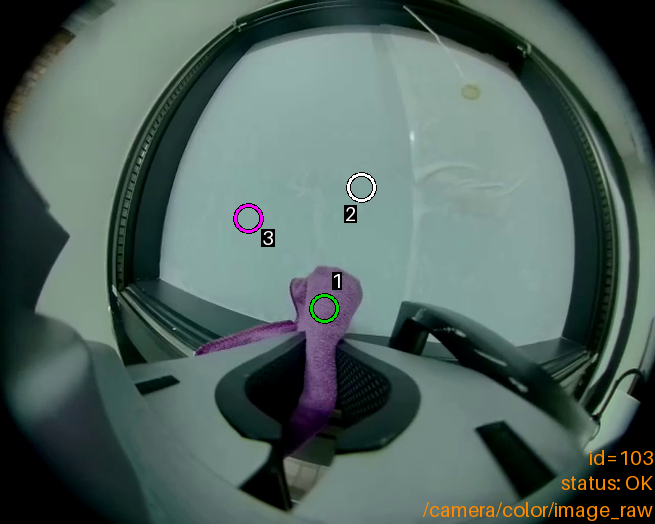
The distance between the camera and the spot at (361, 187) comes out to fifteen centimetres.
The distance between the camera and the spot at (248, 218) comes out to seventeen centimetres.
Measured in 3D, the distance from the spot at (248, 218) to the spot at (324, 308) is fourteen centimetres.
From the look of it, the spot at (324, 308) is ten centimetres from the camera.
